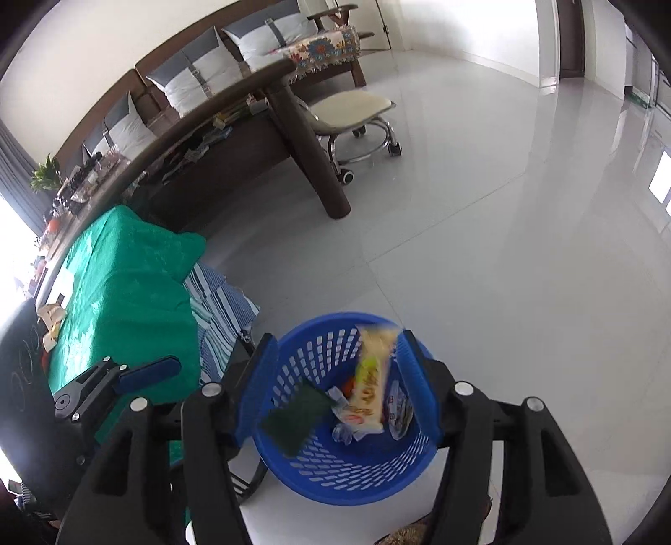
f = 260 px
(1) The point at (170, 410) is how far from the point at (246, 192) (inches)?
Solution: Looks like 43.1 in.
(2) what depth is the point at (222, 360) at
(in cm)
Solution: Depth: 48.0 cm.
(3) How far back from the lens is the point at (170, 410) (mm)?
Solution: Its depth is about 66 mm.
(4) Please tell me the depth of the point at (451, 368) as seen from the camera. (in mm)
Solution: I'd estimate 495 mm.
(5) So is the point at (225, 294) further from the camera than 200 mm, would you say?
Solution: Yes.
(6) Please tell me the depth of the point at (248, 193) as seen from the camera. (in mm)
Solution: 1019 mm, roughly.
